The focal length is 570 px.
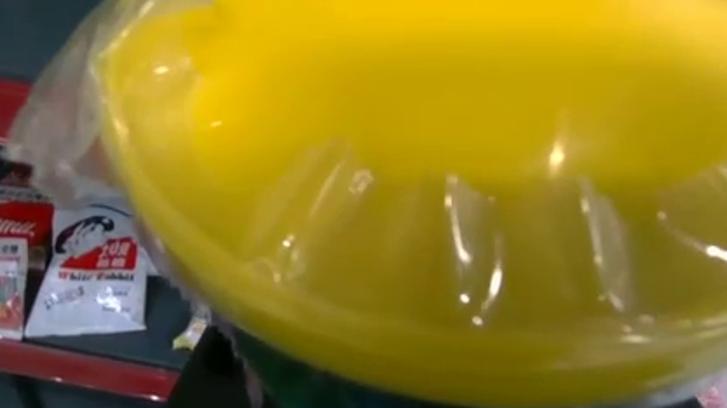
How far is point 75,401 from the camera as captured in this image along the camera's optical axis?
0.99 meters

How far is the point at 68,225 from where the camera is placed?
2.304 ft

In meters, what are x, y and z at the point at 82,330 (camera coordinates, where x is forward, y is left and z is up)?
(0.659, 0.327, -0.148)

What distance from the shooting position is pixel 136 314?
669mm

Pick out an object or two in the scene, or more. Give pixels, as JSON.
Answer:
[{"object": "blue-green chip can", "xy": [504, 173]}]

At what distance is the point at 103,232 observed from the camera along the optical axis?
0.70 m

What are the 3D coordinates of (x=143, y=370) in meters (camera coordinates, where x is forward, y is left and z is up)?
(0.654, 0.254, -0.193)

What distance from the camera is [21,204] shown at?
2.389 feet

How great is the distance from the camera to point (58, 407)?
0.98 metres

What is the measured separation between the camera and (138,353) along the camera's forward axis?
65.8cm

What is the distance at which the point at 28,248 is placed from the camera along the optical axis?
2.255ft
